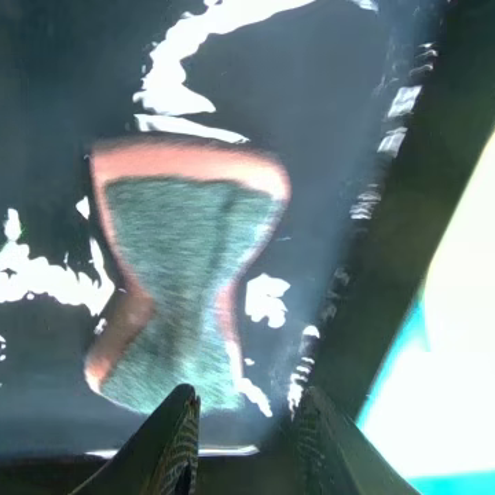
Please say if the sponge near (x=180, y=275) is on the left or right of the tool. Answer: left
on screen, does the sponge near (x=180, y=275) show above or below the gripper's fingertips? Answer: above
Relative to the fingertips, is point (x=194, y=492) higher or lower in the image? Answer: lower
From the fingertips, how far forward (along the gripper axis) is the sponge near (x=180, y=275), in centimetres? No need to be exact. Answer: 5
